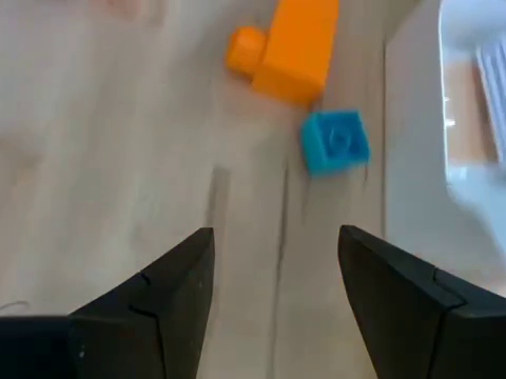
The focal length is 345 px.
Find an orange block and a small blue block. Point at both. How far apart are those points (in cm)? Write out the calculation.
Orange block: at (290, 43), depth ≈ 19.5 cm
Small blue block: at (334, 139), depth ≈ 20.0 cm
Offset across the image ≈ 6.0 cm
Depth offset = 20.0 - 19.5 = 0.5 cm
Straight-line distance = √(offset across the image² + depth offset²) = √(6.0² + 0.5²) = 6.0 cm
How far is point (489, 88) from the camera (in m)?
0.23
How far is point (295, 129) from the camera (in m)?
0.22
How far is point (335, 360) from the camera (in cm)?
19.0
